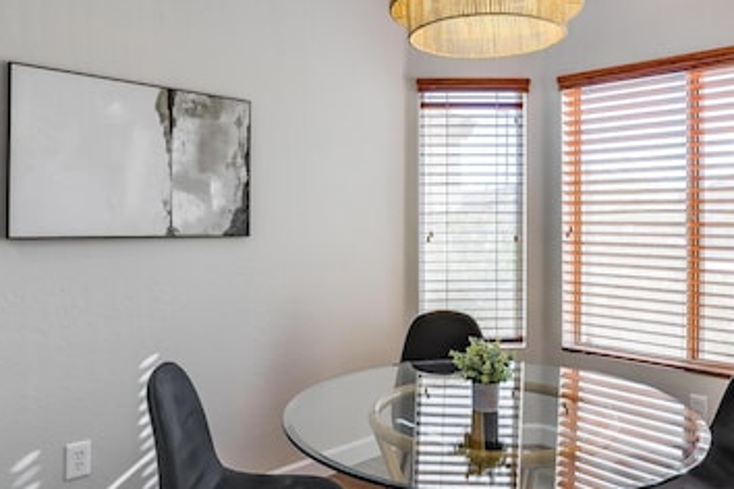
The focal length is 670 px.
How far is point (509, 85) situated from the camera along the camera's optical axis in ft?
11.8

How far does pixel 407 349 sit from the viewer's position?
9.92 ft

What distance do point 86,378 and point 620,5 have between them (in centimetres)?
299

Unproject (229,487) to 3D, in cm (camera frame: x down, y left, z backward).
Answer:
(77, 42, -219)

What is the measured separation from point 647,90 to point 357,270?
1.74 m

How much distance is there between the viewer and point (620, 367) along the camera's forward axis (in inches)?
130

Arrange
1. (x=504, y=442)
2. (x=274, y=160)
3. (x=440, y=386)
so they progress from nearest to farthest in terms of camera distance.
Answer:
(x=504, y=442) < (x=440, y=386) < (x=274, y=160)

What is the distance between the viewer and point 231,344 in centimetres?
306

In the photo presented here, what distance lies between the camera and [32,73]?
2.44 metres

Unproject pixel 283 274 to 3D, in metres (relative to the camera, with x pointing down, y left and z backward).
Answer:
(0.14, 0.39, -3.23)

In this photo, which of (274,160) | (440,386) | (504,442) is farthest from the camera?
(274,160)

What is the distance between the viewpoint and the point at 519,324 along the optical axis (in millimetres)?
3673

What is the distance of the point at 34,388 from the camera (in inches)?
99.5

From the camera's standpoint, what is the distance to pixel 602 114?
337 cm

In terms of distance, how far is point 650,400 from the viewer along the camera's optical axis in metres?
2.30

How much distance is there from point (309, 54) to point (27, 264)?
157 centimetres

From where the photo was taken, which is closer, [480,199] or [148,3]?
[148,3]

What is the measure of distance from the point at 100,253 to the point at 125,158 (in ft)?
1.24

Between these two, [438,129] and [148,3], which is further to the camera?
[438,129]

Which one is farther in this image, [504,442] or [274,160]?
[274,160]

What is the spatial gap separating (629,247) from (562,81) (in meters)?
0.96

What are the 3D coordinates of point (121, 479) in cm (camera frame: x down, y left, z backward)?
(92, 95, -278)

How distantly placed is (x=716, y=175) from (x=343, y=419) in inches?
81.3
